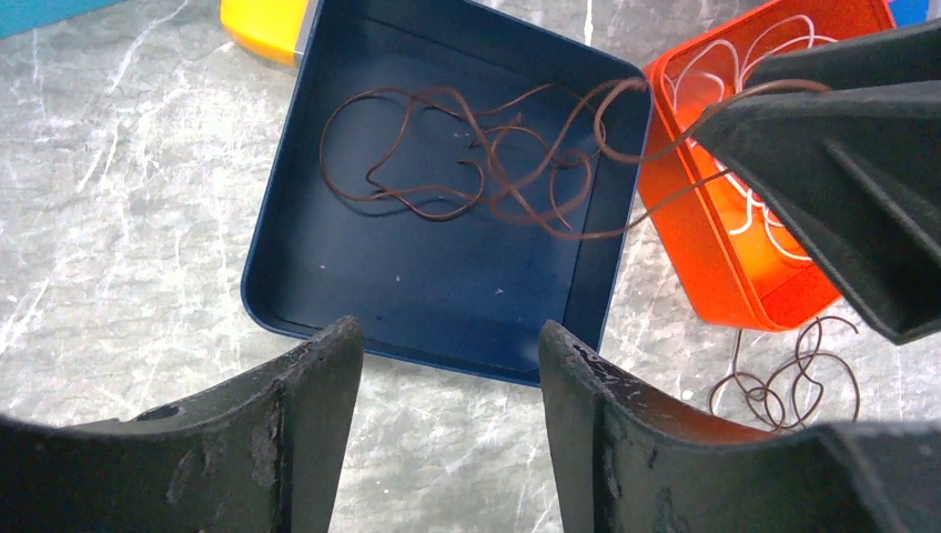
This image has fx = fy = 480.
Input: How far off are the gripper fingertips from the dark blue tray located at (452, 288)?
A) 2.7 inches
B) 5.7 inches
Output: B
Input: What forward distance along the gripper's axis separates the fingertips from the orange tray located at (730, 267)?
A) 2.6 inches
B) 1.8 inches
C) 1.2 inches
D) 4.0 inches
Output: D
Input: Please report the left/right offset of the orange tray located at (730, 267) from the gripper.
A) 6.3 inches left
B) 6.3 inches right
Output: B
